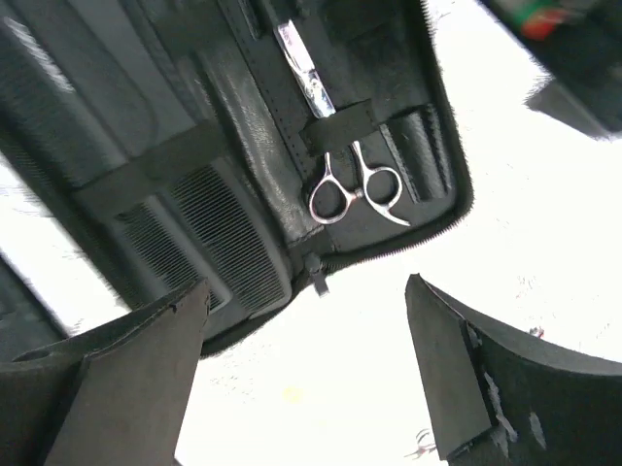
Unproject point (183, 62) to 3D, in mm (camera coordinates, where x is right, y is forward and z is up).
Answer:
(-62, 182, 84)

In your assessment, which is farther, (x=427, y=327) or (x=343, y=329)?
(x=343, y=329)

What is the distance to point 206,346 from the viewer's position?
0.790 ft

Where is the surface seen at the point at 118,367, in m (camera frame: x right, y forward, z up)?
(-0.040, 0.079, -0.027)

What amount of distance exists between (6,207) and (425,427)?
1.148ft

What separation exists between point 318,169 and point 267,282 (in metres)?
0.075

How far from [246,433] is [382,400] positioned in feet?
0.374

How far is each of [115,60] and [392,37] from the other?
0.440 ft

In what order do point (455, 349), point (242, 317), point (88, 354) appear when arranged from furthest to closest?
point (242, 317) → point (455, 349) → point (88, 354)

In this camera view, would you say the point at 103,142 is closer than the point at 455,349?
No

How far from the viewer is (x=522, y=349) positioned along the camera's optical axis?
78mm

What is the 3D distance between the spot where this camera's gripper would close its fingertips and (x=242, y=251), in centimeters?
8.6

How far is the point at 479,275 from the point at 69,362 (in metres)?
0.262

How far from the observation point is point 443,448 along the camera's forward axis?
0.357ft

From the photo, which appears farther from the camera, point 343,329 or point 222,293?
point 343,329

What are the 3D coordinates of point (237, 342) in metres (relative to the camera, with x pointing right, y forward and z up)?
(-0.048, 0.247, -0.068)

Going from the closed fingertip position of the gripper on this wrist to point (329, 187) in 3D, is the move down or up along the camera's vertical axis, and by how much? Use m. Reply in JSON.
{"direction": "up", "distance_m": 0.047}

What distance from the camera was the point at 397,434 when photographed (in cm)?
33.2

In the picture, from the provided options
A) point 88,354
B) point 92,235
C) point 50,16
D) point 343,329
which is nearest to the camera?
point 88,354

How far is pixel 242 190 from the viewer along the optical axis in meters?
0.212

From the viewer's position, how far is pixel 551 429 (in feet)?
0.198

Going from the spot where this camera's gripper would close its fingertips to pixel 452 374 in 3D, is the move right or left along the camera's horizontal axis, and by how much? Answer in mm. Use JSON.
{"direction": "right", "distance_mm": 39}

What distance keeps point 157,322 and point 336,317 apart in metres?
0.185

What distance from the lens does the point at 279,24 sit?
181 mm

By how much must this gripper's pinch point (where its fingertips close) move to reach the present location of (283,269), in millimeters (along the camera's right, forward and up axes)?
(-15, 81, 0)

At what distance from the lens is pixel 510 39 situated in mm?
209

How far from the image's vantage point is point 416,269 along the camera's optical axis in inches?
10.37
